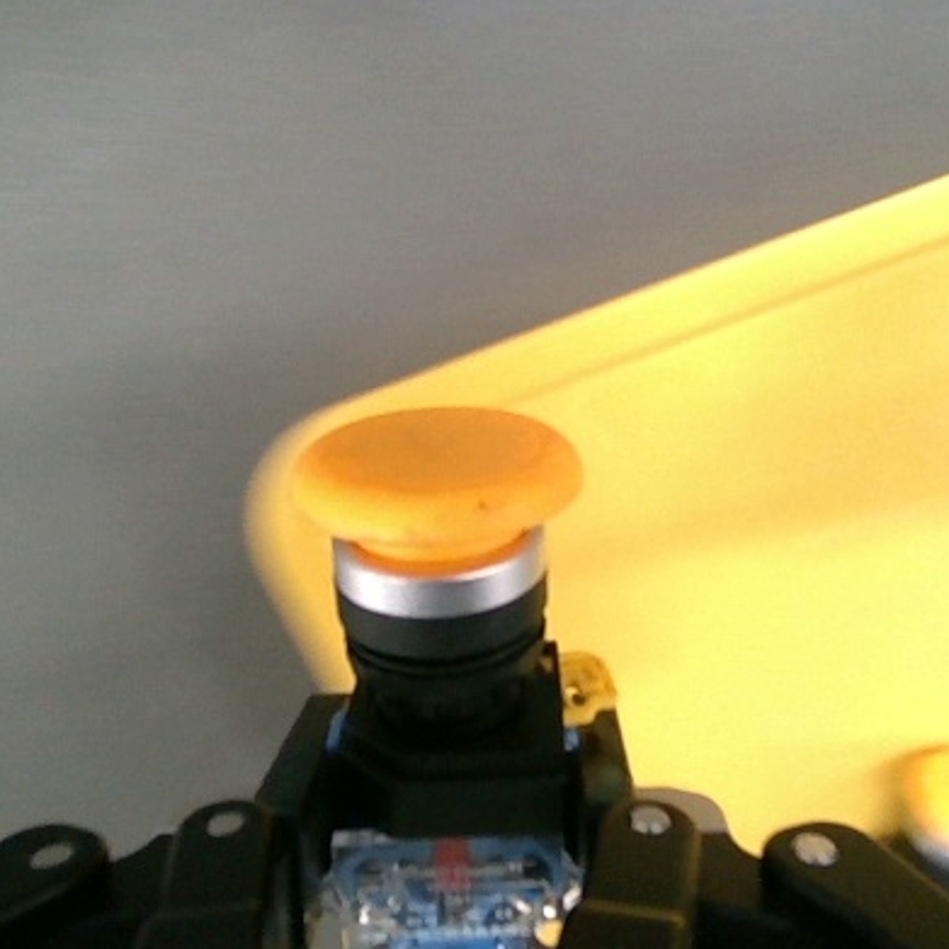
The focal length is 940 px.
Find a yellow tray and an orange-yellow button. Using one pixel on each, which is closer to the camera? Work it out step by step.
Yellow tray: pixel (923, 459), depth: about 26.9 cm
Orange-yellow button: pixel (428, 486), depth: about 12.1 cm
Comparison: 12.1 < 26.9
Answer: orange-yellow button
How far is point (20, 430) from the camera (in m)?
0.28
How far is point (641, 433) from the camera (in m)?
0.27
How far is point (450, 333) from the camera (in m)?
0.26
